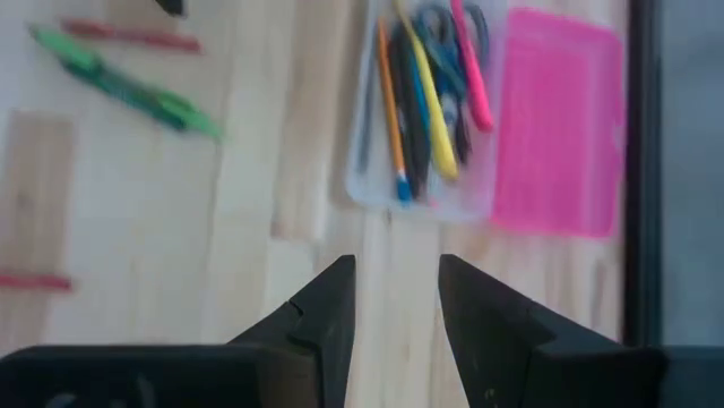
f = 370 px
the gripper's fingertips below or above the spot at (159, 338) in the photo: above
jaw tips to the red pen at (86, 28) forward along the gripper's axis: 192 mm
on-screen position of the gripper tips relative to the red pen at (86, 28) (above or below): below
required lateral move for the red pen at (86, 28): left
